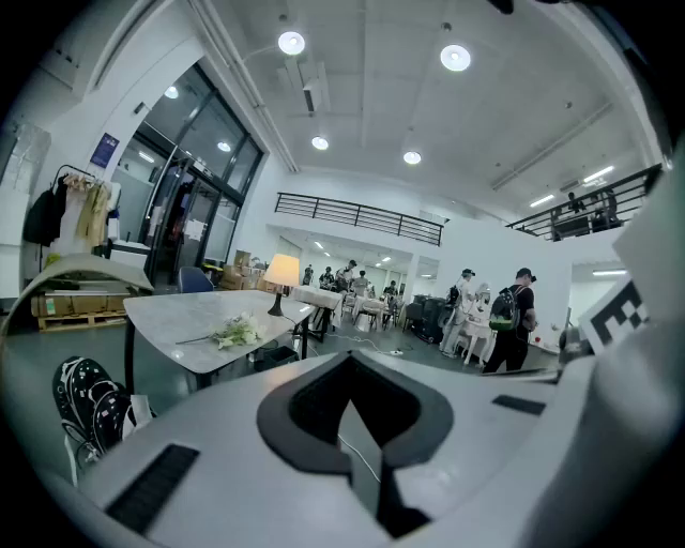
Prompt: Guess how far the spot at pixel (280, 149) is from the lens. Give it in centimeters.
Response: Approximately 435.4cm.

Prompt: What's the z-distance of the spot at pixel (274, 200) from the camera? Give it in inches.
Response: Approximately 209.8in.

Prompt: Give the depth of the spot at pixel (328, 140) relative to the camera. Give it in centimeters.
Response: Approximately 425.3cm.

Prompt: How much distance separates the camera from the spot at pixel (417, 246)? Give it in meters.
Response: Approximately 5.079m.

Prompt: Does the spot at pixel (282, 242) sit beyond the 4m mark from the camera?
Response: Yep.

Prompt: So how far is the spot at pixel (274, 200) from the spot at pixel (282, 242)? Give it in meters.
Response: Approximately 1.697m.

